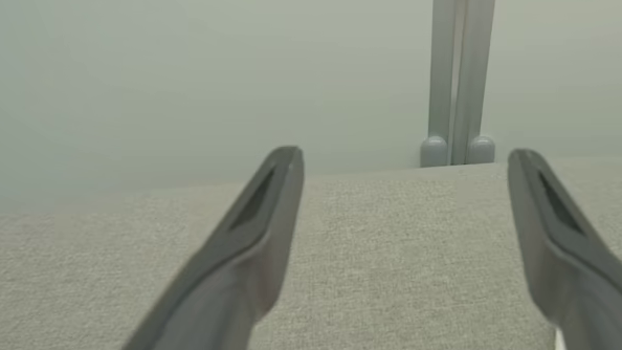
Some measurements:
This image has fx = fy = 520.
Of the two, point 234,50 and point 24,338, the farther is point 234,50.
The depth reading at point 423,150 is 29.0 in.
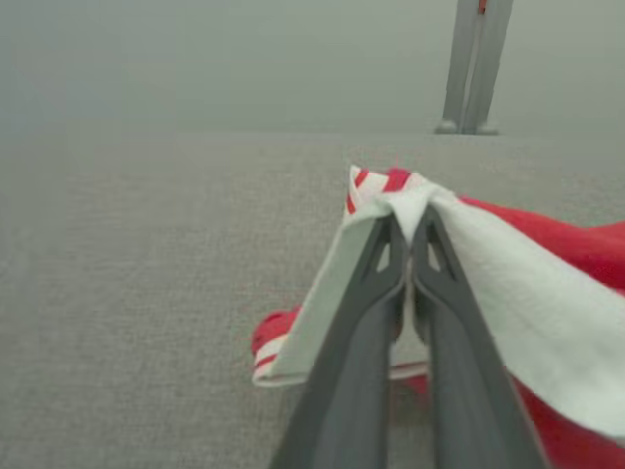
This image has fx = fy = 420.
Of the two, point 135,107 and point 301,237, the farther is point 135,107.
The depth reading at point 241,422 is 7.4 in.
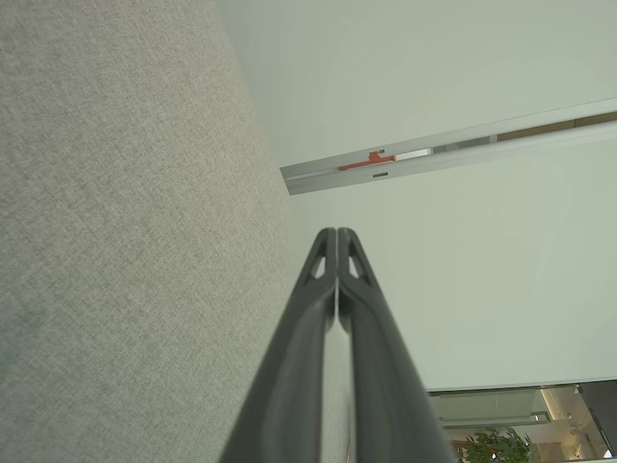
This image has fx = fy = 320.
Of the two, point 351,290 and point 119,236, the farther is point 119,236.
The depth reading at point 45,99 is 5.9 in.
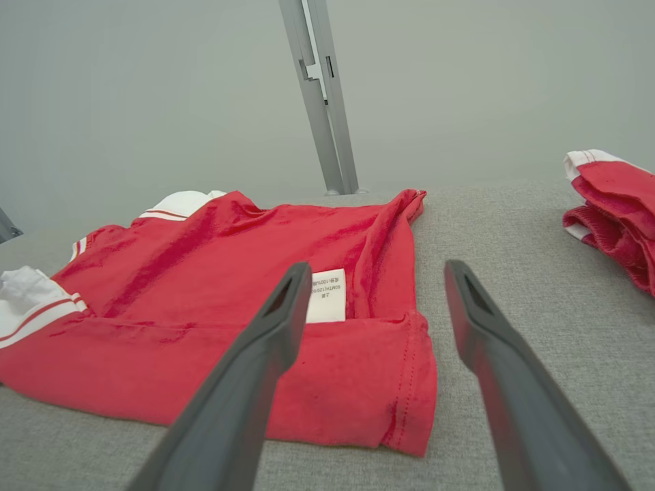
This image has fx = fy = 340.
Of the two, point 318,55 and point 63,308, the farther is point 318,55.
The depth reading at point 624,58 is 18.8 in.
